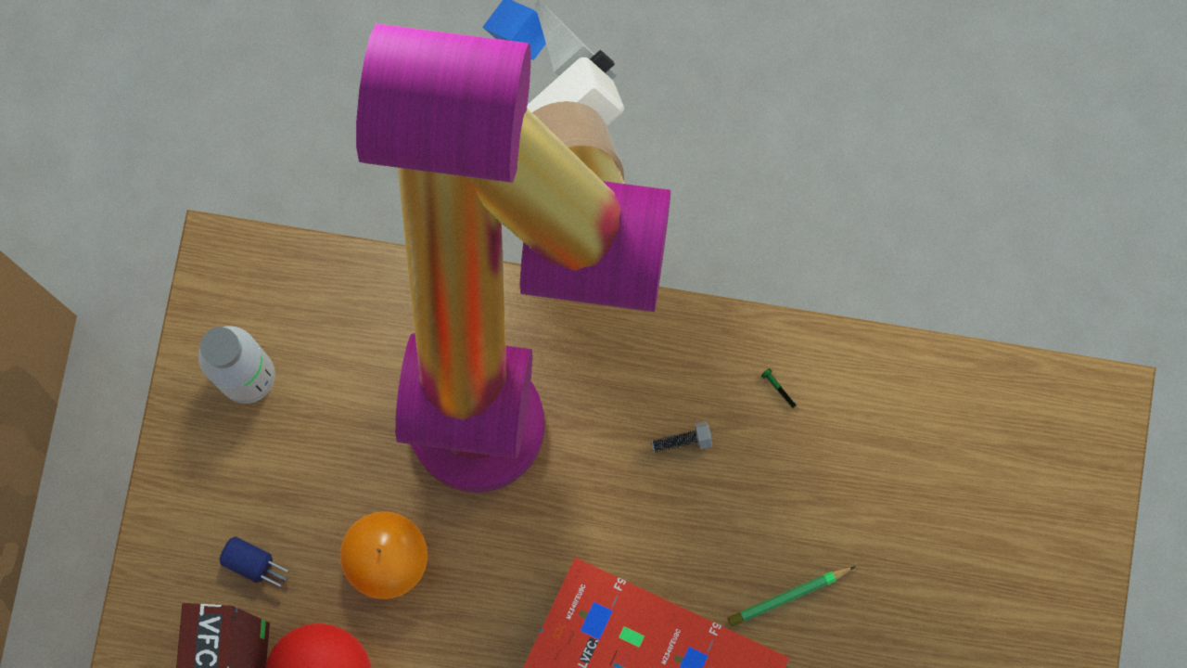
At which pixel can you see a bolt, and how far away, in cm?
[778, 387], 184.0 cm

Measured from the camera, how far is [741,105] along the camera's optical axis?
261.5 centimetres

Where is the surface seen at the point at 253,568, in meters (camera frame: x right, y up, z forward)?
(-0.269, -0.185, 1.799)

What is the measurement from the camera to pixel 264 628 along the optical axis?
1792 mm

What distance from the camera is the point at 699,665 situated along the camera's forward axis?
177.1 centimetres

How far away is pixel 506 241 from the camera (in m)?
2.588

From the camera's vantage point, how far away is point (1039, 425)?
1.838 m

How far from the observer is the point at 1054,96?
2.610 m

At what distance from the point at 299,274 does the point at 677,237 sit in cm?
79.1

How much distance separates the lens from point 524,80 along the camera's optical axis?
1.336 meters

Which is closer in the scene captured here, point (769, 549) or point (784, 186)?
point (769, 549)

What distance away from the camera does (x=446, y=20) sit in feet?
8.663

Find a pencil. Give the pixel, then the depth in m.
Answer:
(786, 597), 1.806 m

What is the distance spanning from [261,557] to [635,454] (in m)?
0.310

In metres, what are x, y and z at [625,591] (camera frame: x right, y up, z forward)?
(0.025, -0.202, 1.783)

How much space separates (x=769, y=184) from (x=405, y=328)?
0.832 m

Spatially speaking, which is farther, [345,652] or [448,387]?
[345,652]

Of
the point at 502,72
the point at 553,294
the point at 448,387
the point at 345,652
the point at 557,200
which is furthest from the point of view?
the point at 345,652

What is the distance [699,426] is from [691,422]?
1.9 centimetres
